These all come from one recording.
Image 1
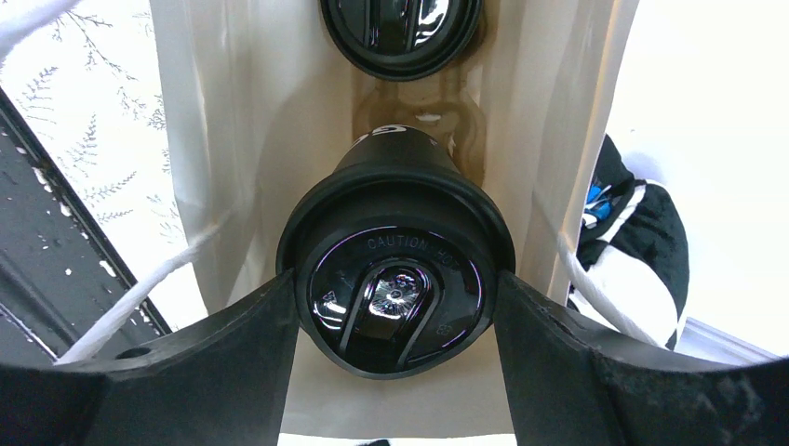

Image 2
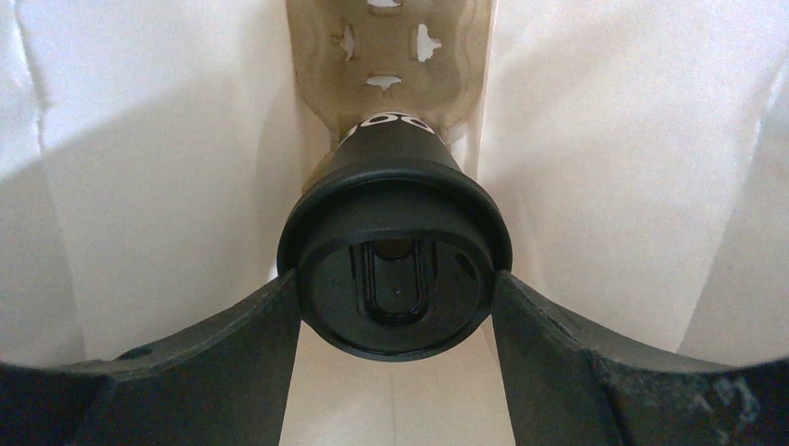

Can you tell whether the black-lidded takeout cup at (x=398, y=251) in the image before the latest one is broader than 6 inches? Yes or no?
no
